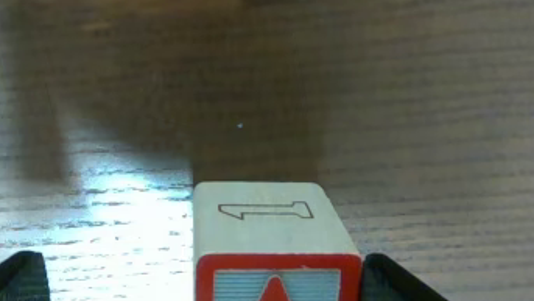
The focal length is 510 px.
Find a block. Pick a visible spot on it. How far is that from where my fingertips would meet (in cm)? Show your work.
Where the fingertips would meet: pixel (191, 280), depth ≈ 9.5 cm
Block: pixel (277, 261), depth ≈ 8.9 cm
Ahead = object depth - fingertip depth = 8.9 - 9.5 = -0.6 cm
Right of the fingertips ≈ 1.5 cm
Down from the fingertips ≈ -0.6 cm
Straight-line distance = √(ahead² + right² + down²) = √((-0.6)² + 1.5² + (-0.6)²) = 1.7 cm
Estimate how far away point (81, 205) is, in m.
0.12
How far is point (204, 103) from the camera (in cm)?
11.3
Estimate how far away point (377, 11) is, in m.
0.11
